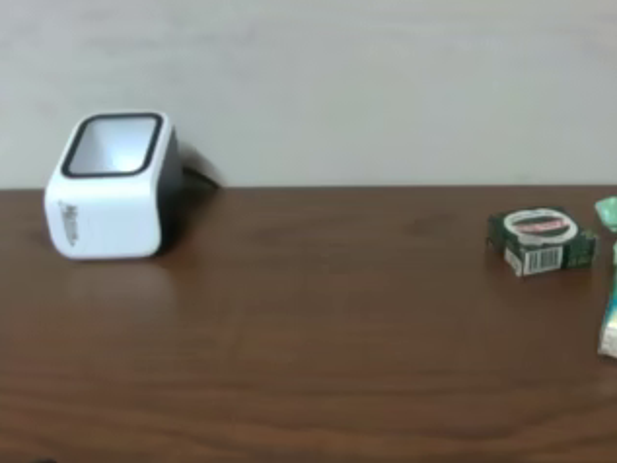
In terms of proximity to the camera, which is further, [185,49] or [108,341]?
[185,49]

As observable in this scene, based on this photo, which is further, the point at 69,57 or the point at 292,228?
the point at 69,57

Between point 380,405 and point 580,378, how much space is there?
0.391 ft

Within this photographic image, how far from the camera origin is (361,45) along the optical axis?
22.13 inches

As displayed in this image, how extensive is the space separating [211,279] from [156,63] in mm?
229

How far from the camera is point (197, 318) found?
44.4 centimetres

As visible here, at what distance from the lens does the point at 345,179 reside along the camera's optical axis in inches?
24.61

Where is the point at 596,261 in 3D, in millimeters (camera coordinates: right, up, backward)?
(221, -23, -463)

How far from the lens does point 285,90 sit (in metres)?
0.593

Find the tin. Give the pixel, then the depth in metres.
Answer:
(542,240), 0.443 metres

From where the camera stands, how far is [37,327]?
1.473ft

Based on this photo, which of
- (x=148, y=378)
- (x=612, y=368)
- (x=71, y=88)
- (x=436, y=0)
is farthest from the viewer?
(x=71, y=88)

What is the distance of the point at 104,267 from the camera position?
51.9cm

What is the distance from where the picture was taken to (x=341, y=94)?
58.6 centimetres

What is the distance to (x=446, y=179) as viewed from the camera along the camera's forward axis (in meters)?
0.608

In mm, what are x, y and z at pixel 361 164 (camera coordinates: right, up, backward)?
(53, 64, -615)

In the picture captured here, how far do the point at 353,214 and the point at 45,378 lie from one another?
283mm

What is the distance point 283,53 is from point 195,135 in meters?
0.119
